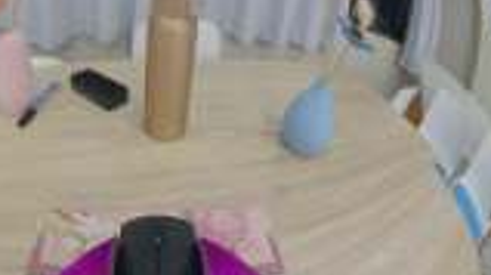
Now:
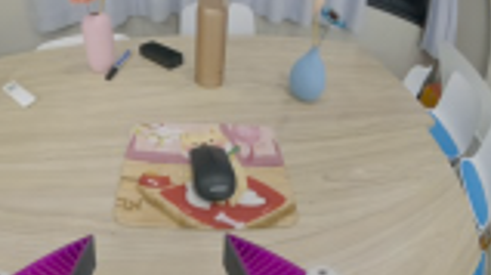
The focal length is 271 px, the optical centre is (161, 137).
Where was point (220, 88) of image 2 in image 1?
[181, 140]
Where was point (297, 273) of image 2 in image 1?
on the gripper
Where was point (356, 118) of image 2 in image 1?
[367, 174]
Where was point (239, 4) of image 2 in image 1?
[204, 21]
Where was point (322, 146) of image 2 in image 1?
[335, 230]
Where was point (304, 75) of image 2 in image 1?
[308, 122]
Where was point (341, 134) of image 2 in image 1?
[355, 203]
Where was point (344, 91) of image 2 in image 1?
[345, 133]
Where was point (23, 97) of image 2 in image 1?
out of view
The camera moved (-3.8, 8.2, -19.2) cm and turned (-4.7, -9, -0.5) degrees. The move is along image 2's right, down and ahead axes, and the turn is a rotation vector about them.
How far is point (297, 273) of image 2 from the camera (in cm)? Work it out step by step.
Match in image 1: it moves with the camera, so can't triangulate
Estimated depth: about 10.0 cm
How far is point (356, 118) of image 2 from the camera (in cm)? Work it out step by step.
Match in image 1: (367, 174)
Lens distortion: too large to triangulate
Estimated depth: about 49.7 cm
